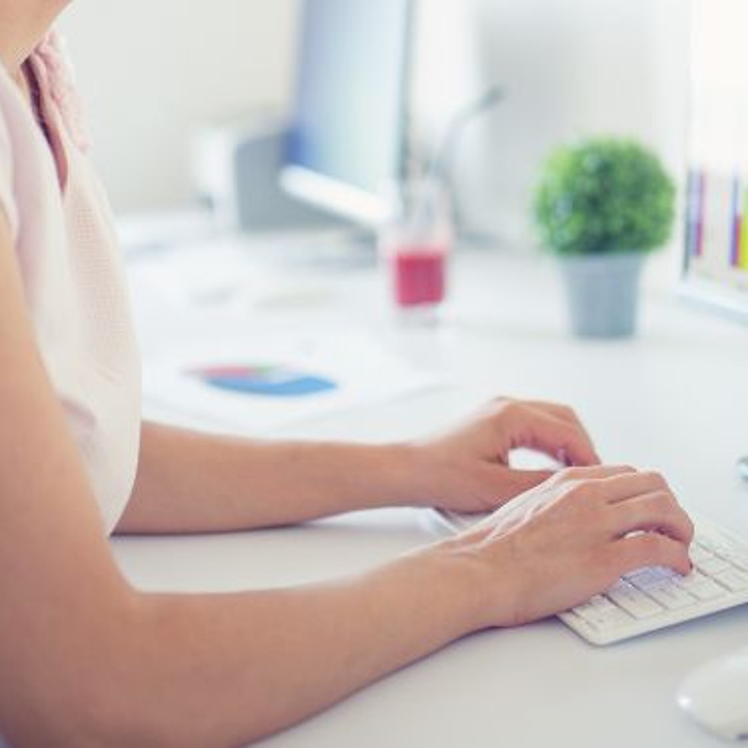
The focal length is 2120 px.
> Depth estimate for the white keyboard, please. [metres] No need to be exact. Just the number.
1.2
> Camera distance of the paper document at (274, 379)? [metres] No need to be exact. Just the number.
1.8
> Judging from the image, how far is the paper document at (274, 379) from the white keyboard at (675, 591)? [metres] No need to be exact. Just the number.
0.6
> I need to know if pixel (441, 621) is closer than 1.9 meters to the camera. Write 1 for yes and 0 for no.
1
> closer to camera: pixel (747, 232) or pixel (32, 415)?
pixel (32, 415)
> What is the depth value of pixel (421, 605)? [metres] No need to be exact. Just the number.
1.2
